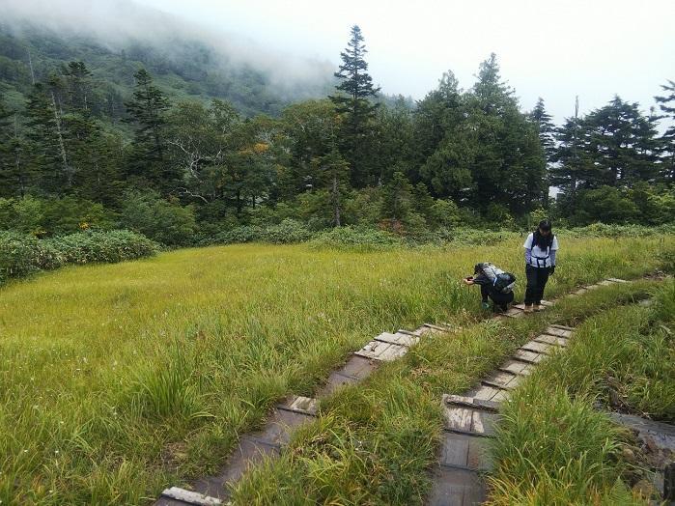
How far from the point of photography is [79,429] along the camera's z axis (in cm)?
319

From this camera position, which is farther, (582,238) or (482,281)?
(582,238)

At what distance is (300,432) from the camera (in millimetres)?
3119

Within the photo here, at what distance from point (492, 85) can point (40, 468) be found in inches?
1715

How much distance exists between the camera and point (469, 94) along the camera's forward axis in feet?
127

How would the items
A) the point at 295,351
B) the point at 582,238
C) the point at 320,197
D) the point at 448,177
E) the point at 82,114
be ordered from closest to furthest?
1. the point at 295,351
2. the point at 582,238
3. the point at 320,197
4. the point at 448,177
5. the point at 82,114

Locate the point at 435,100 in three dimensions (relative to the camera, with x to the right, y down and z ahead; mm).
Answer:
(9477, -14792, 38637)

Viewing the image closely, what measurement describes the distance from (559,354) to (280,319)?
3.42 m

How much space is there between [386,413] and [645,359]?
2814 mm

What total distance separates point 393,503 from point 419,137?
39.5 m

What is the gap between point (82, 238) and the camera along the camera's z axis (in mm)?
17609

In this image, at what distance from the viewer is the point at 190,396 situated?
11.7 ft

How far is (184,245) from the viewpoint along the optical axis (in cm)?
3092

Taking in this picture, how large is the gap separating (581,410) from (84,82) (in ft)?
233

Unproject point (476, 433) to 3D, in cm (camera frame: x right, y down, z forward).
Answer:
(109, 142, 313)

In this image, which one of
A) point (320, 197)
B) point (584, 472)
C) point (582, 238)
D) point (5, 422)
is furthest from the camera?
point (320, 197)

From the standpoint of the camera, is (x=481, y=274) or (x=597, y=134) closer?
(x=481, y=274)

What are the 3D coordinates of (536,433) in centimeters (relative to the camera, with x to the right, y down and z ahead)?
(139, 126, 278)

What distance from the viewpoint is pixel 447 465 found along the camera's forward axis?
2845 millimetres

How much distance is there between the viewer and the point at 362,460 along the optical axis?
109 inches

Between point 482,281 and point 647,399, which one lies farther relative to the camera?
point 482,281

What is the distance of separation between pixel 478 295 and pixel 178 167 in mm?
37124

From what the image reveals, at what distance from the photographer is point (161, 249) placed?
89.0ft
